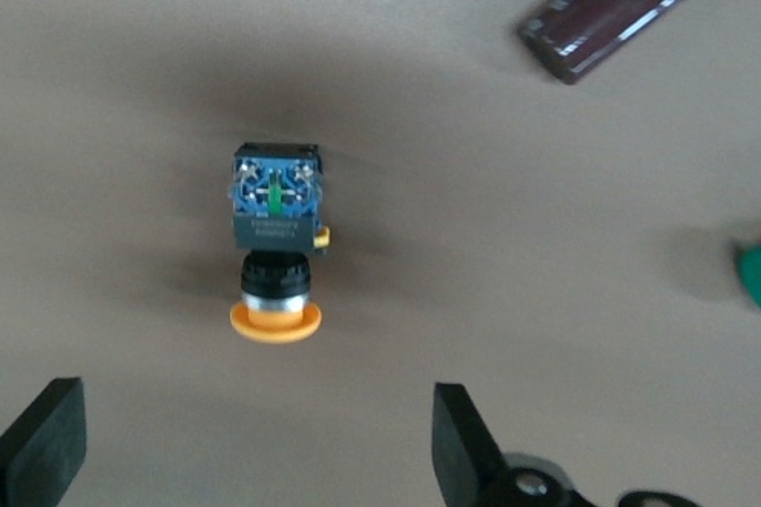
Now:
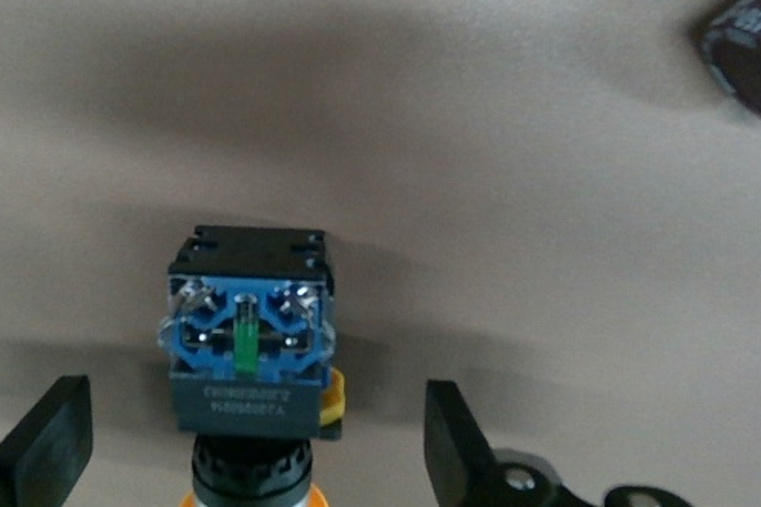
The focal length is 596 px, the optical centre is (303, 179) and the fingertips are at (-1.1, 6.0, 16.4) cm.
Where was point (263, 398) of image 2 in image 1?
[283, 227]
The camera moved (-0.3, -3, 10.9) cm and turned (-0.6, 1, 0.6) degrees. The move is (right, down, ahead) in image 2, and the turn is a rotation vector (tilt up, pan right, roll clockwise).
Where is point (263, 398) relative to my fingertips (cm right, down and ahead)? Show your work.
Same point in image 1: (283, 227)
Lens distortion: small
Without the rotation = (283, 227) rotated by (0.6, -1, -0.6) degrees = (273, 221)
Disparity in y = 221 − 398 = -177 px
Pixels from centre = 221 − 179 = 42 px
Depth = (focal length × move down − pixels from centre × move ahead) / disparity = (596 × (-3) − 42 × 10.9) / (-177) = (-1788 − 457.8) / (-177) = -2245.8 / (-177) = 12.7 cm
Right of the camera = (x − centre x) × depth / focal length = (263 − 303) × 12.7 / 596 = -0.9 cm
Down from the camera = (y − centre y) × depth / focal length = (398 − 179) × 12.7 / 596 = 4.7 cm
From the fingertips = (right, down, depth) − fingertips = (-0.9, 4.7, 12.7) − (-1.1, 6.0, 16.4) = (0.2, -1.3, -3.7) cm
Between the fingers? maybe
